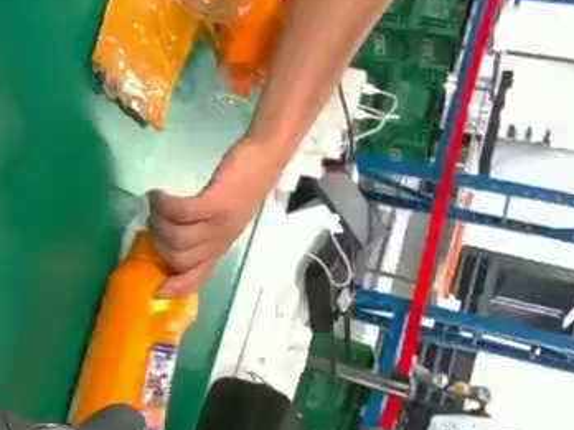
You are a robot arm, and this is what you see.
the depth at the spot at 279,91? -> 55 centimetres
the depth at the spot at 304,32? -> 54 centimetres
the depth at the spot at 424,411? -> 383 centimetres
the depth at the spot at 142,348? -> 51 centimetres
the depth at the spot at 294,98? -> 55 centimetres
